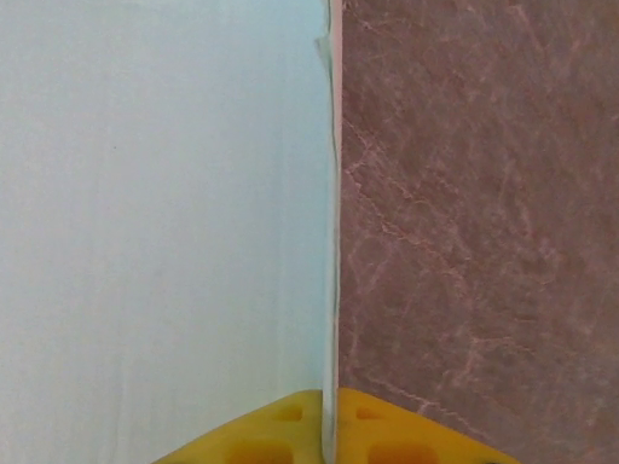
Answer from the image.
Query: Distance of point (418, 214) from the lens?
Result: Around 214 mm.
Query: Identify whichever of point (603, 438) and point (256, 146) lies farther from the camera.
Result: Point (603, 438).
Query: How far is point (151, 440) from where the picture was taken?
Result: Around 141 mm.
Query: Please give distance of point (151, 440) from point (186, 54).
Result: Around 119 mm.
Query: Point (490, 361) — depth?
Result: Around 245 mm.
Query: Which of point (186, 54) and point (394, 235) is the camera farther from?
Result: Point (394, 235).
